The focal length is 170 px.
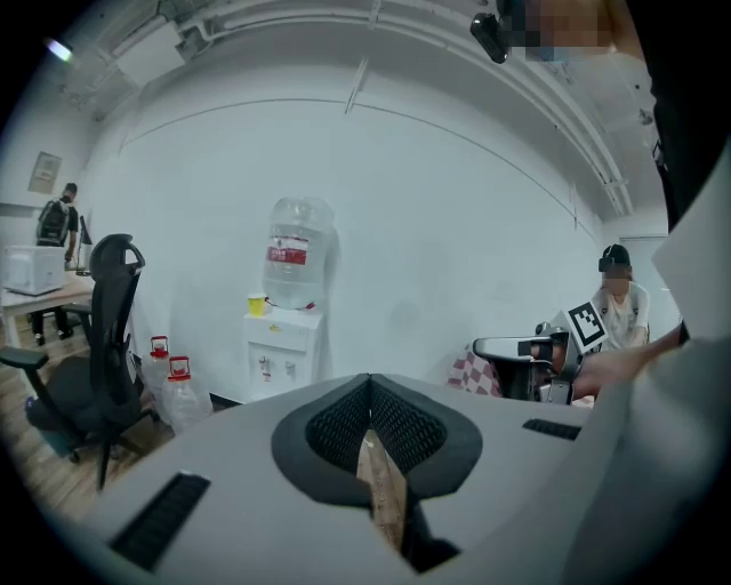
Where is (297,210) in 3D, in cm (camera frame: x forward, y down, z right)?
(61.3, -31.9, -27.2)

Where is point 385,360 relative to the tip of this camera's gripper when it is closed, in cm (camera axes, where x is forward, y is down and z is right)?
(86.7, 35.3, 10.2)

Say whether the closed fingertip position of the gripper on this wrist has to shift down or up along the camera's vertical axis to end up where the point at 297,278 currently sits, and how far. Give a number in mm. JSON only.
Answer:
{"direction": "up", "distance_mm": 108}

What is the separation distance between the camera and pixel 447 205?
0.92m

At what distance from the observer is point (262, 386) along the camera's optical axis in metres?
0.64

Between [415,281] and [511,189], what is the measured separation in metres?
1.10

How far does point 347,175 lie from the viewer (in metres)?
0.84

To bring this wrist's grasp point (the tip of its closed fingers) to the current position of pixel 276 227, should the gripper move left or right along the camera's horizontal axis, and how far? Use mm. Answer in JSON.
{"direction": "left", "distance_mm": 362}

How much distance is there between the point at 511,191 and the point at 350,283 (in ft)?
4.54

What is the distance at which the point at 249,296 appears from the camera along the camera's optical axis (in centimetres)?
58.3

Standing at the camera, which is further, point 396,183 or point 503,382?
point 396,183

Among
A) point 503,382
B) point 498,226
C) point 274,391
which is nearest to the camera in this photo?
point 503,382

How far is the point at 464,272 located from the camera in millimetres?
977

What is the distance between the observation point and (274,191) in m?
0.80

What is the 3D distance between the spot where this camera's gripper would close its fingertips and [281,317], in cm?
62.4

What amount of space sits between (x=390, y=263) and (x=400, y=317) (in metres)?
0.31

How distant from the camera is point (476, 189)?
3.056 ft

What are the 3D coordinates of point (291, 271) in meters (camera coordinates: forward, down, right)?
(0.628, -0.079, -0.288)

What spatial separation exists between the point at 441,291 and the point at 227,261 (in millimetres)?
1241

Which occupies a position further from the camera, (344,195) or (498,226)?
(498,226)

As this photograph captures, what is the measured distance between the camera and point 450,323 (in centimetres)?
100.2

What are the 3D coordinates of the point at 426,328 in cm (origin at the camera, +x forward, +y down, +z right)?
(98.5, 21.8, 35.6)

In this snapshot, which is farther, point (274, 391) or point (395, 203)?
point (395, 203)

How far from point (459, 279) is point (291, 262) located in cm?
92.5

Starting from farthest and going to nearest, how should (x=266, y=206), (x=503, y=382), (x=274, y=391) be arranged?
(x=266, y=206)
(x=274, y=391)
(x=503, y=382)

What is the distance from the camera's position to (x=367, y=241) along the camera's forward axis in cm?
89.2

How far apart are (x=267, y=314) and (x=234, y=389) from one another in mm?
788
